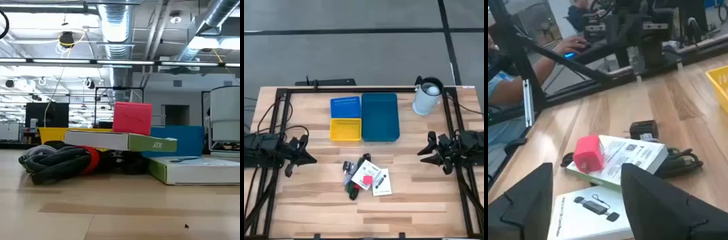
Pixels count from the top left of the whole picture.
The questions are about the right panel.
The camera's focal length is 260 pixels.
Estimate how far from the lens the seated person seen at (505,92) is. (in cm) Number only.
85.9
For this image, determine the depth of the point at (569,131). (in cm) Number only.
58.3
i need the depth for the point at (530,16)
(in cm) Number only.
413.0
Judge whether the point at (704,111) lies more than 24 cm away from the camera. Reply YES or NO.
YES.
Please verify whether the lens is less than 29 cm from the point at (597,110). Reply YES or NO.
NO.
